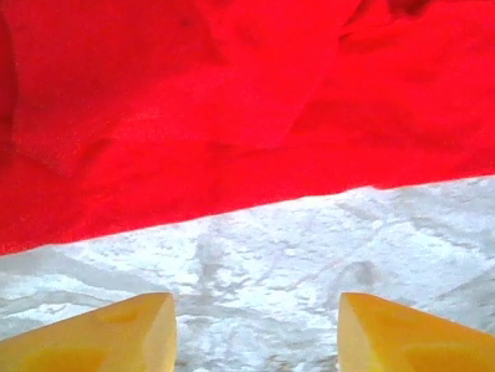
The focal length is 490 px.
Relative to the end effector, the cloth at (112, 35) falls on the left.
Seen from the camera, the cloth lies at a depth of 200 mm.
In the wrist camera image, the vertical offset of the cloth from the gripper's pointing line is 23 mm up.
